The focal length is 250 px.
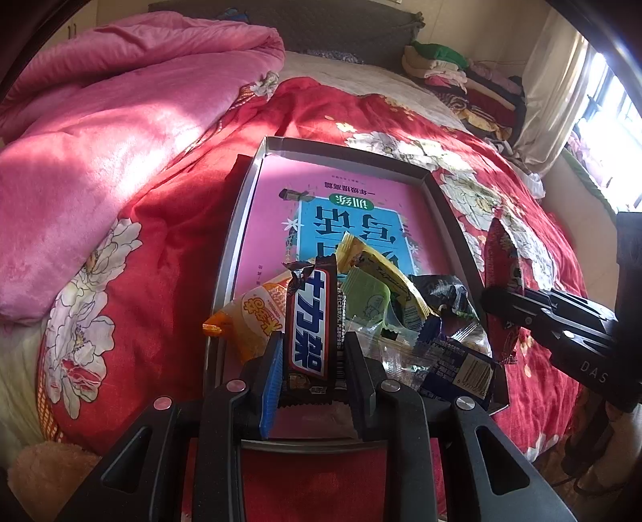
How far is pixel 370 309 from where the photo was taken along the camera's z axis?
16.6cm

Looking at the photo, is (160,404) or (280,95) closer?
(160,404)

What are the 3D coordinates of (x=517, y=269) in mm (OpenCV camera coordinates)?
(129, -4, 120)

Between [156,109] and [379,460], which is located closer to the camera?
[379,460]

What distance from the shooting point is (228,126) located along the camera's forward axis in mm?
299

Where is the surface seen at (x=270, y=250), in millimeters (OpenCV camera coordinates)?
(-38, -21, 206)

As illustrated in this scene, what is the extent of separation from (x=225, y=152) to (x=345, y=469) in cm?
33.1

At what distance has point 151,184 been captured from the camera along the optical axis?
0.695 feet

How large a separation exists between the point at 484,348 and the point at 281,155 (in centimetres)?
28.7

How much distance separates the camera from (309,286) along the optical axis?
0.12 metres

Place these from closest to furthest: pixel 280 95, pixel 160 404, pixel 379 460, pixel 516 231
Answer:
pixel 160 404, pixel 379 460, pixel 516 231, pixel 280 95

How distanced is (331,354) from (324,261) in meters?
0.05

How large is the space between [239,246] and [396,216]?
17.2cm

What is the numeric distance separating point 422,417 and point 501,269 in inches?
4.90

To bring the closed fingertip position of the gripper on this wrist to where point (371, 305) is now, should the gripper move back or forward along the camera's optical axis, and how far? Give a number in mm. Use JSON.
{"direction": "forward", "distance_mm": 36}

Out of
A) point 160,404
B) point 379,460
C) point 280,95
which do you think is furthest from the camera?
point 280,95

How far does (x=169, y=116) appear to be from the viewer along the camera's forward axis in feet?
0.74

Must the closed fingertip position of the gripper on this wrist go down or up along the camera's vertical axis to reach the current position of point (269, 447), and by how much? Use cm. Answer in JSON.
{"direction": "down", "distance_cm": 5.7}

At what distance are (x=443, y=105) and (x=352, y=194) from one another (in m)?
1.06

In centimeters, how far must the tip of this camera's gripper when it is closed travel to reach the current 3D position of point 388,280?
7.3

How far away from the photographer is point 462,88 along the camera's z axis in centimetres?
106.4

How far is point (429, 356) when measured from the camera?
0.432 ft

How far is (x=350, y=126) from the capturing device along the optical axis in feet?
1.27

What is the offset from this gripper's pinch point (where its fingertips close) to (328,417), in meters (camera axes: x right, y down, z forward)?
(0.008, 0.057, 0.011)

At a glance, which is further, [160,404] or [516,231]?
[516,231]

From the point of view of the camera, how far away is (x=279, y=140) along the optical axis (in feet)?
0.86

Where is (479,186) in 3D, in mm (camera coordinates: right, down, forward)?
(295, -160, 357)
